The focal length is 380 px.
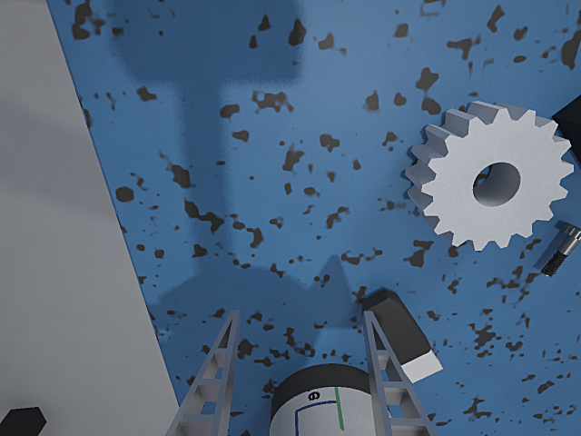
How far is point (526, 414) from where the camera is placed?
0.21 metres

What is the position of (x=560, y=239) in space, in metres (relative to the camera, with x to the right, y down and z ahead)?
(0.119, 0.009, 0.168)

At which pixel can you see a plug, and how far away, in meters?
(403,334), 0.173 meters

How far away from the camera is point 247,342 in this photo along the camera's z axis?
0.622ft

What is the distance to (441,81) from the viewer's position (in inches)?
5.53

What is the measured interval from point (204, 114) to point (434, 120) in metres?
0.09

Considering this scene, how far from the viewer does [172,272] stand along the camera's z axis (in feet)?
0.57

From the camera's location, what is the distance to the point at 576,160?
153 mm

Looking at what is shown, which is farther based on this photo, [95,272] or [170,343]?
[95,272]

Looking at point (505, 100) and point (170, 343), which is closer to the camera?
point (505, 100)

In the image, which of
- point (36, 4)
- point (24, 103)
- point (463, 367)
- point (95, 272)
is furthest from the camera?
point (95, 272)

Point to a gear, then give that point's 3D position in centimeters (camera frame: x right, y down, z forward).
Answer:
(505, 184), at (8.2, -1.3, 14.4)

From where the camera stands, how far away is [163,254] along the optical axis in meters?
0.17

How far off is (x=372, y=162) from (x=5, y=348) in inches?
65.06

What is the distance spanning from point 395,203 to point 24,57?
115.0 centimetres

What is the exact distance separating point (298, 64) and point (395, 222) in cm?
7.6

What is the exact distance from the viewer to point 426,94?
0.14 m

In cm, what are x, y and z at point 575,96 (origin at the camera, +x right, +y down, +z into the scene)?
(10.7, -4.6, 14.3)

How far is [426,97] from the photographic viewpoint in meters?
0.14

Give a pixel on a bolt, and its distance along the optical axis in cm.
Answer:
(563, 249), 16.1 cm
